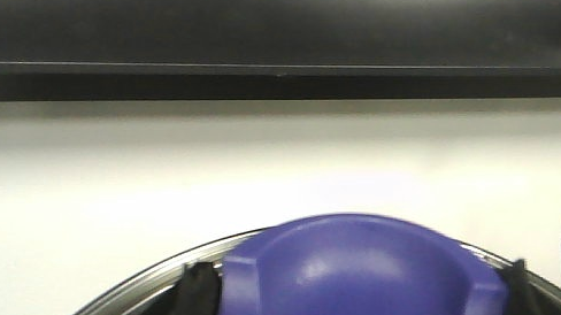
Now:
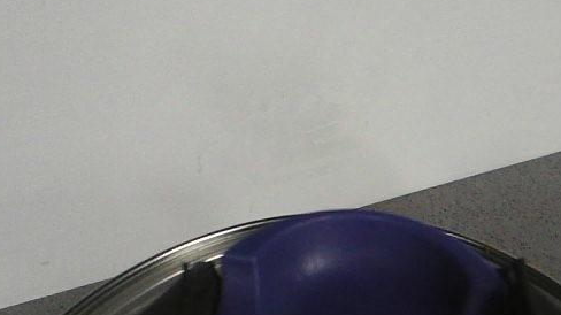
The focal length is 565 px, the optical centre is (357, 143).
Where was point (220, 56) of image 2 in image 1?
hidden
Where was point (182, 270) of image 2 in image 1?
on the gripper
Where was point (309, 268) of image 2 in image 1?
moved
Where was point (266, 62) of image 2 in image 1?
hidden
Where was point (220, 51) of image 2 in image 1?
hidden
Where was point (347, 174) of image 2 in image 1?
out of view
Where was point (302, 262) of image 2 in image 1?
moved
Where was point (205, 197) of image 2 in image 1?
out of view
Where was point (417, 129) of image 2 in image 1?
out of view
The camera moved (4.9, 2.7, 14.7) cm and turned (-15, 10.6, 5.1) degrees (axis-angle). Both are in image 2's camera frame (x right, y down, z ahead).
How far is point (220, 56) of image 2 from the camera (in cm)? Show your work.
Match in image 1: hidden, so can't triangulate
Depth by eye ~ 34.9 cm
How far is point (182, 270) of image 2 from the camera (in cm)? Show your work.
Match in image 1: it moves with the camera, so can't triangulate
Depth by eye ~ 17.9 cm
